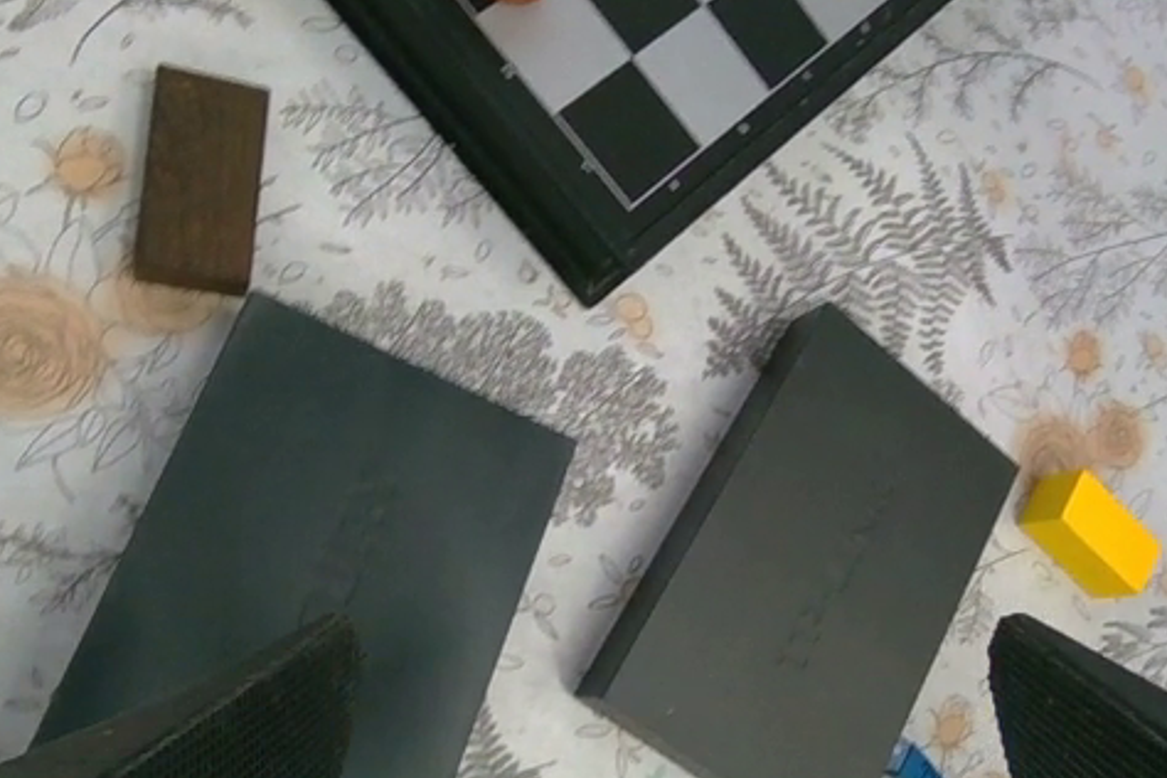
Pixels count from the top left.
teleop here, will the yellow block fit between the pads at 3.1 inches open? (Y/N) Y
What's your best estimate of how long the yellow block is (inches)? ~2 inches
How far away from the viewer does the yellow block sit (inches)? ~16 inches
